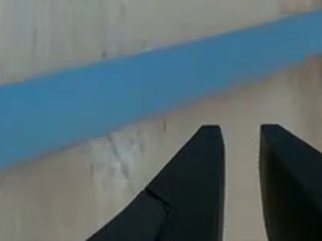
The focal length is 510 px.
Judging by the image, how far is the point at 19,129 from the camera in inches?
5.50

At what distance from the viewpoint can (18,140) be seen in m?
0.141

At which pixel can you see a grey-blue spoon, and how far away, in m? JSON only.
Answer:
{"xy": [172, 77], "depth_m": 0.137}

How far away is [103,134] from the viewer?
0.470 feet

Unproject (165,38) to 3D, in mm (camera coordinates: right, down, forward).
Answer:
(2, -24, 147)

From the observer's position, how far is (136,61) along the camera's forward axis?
0.450ft

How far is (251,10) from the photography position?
146 mm

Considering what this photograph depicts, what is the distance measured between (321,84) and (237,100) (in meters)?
0.025

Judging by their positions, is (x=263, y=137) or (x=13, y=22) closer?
(x=263, y=137)

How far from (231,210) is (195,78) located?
0.127 feet

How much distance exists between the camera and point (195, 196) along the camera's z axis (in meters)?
0.074

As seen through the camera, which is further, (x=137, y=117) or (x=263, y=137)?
(x=137, y=117)

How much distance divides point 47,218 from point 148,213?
84mm

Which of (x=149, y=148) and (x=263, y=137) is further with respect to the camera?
(x=149, y=148)

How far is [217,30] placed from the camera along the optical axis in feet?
0.479

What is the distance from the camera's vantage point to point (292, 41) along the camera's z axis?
0.438 ft

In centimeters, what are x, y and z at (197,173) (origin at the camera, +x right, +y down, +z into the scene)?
(0.6, 0.8, 8.2)

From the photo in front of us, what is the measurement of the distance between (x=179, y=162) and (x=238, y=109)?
0.205 ft
